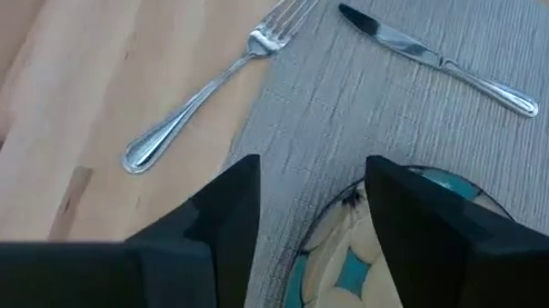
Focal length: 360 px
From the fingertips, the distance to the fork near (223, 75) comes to 183 mm.
